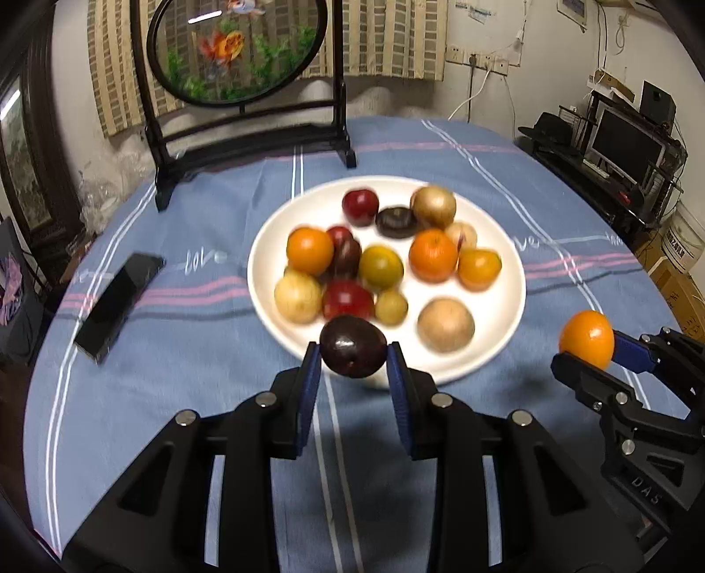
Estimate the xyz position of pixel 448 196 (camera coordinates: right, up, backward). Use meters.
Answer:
(0.095, 0.082, -0.247)

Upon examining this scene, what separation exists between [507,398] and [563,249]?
0.737 ft

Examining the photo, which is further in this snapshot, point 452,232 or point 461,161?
point 461,161

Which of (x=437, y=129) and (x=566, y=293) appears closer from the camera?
(x=566, y=293)

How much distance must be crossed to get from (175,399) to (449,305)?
0.228 m

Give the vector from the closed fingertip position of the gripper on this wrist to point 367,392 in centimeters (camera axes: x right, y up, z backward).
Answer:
(1.1, -4.5, -5.2)

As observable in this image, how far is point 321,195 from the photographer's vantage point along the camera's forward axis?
0.992 ft

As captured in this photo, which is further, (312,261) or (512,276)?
(512,276)

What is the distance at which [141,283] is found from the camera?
24.4 centimetres

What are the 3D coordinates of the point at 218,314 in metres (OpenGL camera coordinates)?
(-0.122, -0.032, -0.226)

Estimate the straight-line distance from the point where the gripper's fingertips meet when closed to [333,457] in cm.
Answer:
8.5

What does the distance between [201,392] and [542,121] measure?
1441 millimetres

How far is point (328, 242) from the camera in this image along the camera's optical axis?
207 mm

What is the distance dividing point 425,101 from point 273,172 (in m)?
0.904

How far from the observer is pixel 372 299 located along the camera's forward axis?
0.665ft

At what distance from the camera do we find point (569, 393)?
0.163m

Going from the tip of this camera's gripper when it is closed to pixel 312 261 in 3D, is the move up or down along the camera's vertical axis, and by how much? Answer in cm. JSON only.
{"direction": "up", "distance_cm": 4.9}

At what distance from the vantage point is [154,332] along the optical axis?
210 millimetres

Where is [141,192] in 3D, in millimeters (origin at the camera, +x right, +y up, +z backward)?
(-417, 173, -396)

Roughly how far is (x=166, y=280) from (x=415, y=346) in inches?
10.63

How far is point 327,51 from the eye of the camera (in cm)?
70.5

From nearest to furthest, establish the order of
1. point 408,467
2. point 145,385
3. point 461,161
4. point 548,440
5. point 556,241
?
point 548,440 → point 408,467 → point 145,385 → point 556,241 → point 461,161

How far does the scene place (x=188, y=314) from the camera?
225 millimetres

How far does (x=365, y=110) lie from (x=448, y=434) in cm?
117.2

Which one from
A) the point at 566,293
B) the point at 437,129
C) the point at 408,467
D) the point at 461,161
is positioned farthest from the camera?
the point at 437,129

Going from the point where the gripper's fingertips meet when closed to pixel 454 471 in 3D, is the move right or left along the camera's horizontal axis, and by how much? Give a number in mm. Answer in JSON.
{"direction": "right", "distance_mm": 24}

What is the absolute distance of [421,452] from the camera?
0.212ft
